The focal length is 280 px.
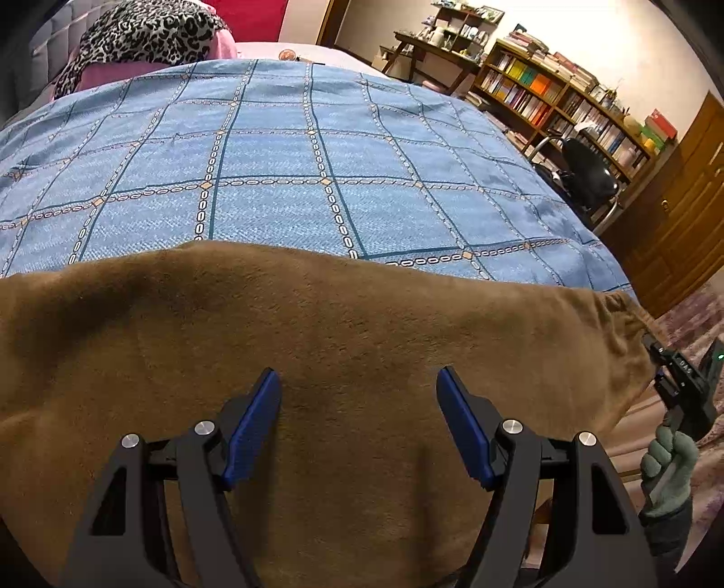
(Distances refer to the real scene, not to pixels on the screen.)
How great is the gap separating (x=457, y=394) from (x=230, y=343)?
0.361ft

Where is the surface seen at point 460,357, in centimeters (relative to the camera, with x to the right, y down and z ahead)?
(6.4, 3.6, 16.3)

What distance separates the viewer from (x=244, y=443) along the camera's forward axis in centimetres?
7.2

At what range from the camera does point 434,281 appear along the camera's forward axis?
190 millimetres

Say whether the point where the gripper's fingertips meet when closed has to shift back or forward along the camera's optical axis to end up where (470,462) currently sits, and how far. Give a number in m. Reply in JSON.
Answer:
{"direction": "back", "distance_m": 0.059}

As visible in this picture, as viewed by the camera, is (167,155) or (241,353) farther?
(167,155)

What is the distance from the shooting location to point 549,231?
40.5 centimetres

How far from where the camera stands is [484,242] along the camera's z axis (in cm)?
31.3

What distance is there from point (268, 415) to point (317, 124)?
16.43 inches

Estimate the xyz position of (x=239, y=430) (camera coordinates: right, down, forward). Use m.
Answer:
(-0.036, 0.040, 0.073)

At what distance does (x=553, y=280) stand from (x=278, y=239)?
13.11 inches

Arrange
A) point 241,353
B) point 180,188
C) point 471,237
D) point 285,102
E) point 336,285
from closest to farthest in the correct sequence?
point 241,353 < point 336,285 < point 180,188 < point 471,237 < point 285,102

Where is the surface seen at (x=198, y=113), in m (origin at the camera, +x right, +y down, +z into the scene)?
(-0.251, -0.294, 0.312)

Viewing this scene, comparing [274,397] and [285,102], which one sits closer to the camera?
[274,397]

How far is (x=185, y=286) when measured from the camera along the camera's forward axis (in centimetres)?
13.3

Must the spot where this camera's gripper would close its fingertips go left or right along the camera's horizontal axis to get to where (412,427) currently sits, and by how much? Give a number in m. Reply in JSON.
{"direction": "right", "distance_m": 0.029}

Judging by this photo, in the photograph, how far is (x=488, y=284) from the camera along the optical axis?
8.08 inches

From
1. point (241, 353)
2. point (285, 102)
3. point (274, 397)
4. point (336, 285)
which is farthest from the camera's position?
point (285, 102)

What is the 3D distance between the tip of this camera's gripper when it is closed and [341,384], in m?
0.014

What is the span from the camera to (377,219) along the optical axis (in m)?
0.279

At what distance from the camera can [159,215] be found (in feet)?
0.658

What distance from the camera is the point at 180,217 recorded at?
208 millimetres

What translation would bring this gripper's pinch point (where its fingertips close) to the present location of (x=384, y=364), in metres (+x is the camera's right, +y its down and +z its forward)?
(0.015, 0.000, 0.018)

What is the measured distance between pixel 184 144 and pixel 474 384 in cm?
39.8

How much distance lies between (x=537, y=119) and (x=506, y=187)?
6.474 ft

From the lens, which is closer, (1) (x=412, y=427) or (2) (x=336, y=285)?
(1) (x=412, y=427)

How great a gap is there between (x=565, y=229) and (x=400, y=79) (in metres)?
3.374
